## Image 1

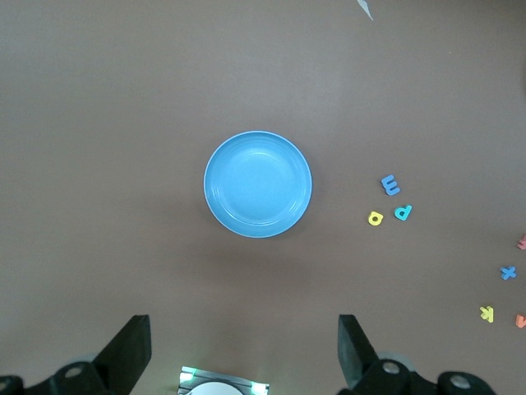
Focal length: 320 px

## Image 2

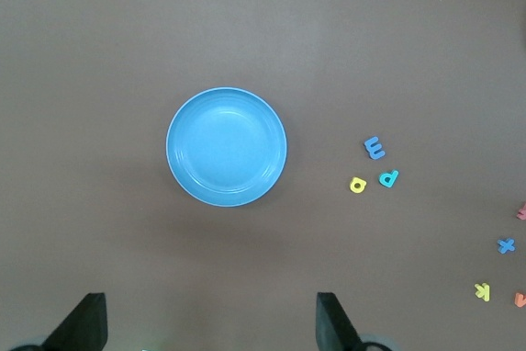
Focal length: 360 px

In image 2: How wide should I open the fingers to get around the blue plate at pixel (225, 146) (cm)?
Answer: Roughly 20 centimetres
